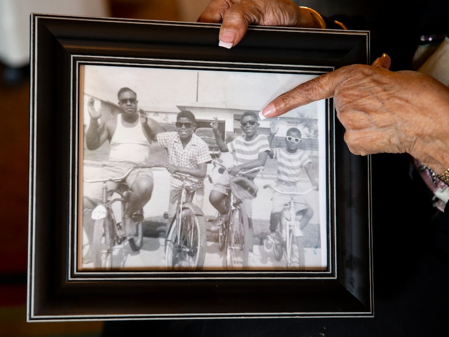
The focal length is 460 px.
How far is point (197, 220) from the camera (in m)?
0.465
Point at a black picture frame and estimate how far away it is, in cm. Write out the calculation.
Pixel: (176, 286)
Endpoints: (32, 119), (370, 257)
Size in the image = √((370 − 32)² + (257 − 119)²) = 365 px
Real size ≈ 36.1 cm
Distance from the camera = focal length × real size / size in the image = 460 × 36.1 / 365 = 45.5 cm
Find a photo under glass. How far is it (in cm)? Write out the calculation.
Pixel: (195, 216)
Endpoints: (80, 149), (327, 196)
Size in the image = √((327 − 80)² + (196 − 149)²) = 251 px
Real size ≈ 25.4 cm
Distance from the camera = focal length × real size / size in the image = 460 × 25.4 / 251 = 46.5 cm
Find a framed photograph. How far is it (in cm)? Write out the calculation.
Pixel: (192, 176)
Endpoints: (32, 125), (370, 230)
Size in the image = √((370 − 32)² + (230 − 125)²) = 354 px
Real size ≈ 35.6 cm
Distance from the camera = focal length × real size / size in the image = 460 × 35.6 / 354 = 46.3 cm
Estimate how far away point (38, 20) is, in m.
0.442
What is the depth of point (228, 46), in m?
0.460
